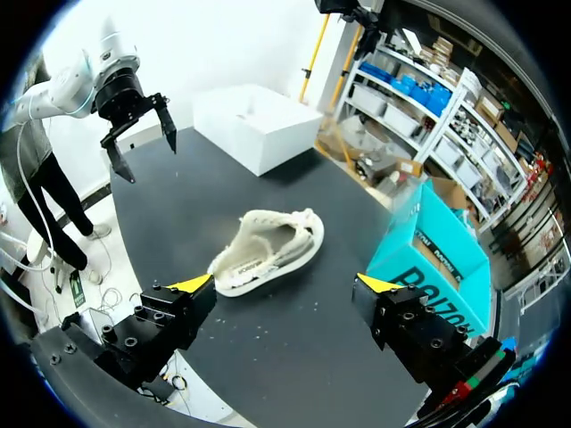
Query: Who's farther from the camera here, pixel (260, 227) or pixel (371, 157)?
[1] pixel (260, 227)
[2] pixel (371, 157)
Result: [2] pixel (371, 157)
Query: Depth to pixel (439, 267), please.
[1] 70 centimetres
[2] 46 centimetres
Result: [2] 46 centimetres
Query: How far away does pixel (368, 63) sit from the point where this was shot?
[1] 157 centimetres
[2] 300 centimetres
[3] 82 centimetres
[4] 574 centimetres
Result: [1] 157 centimetres
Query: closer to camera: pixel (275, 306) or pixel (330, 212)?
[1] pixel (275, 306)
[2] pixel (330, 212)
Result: [1] pixel (275, 306)
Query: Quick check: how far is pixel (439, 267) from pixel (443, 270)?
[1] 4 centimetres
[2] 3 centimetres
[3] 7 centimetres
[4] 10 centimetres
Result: [2] 3 centimetres
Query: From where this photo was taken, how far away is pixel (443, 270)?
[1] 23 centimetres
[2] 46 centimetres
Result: [2] 46 centimetres
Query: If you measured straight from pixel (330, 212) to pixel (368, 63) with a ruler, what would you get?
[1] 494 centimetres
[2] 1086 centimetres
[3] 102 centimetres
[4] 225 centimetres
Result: [4] 225 centimetres
